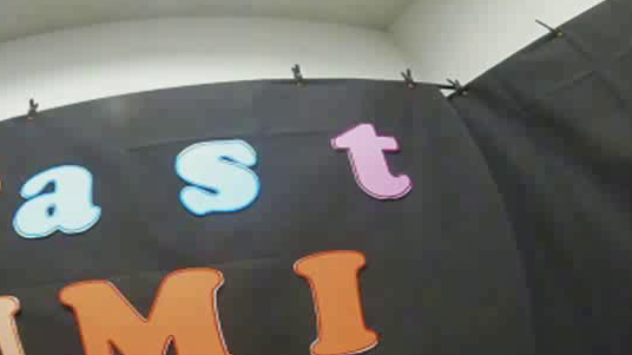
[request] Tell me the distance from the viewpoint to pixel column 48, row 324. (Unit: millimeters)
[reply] 693 mm
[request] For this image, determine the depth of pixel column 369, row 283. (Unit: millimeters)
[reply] 923 mm
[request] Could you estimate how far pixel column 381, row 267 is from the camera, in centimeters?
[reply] 95.0 cm
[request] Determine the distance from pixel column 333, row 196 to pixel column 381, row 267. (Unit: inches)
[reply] 9.5 in
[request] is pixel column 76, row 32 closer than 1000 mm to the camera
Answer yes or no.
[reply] no
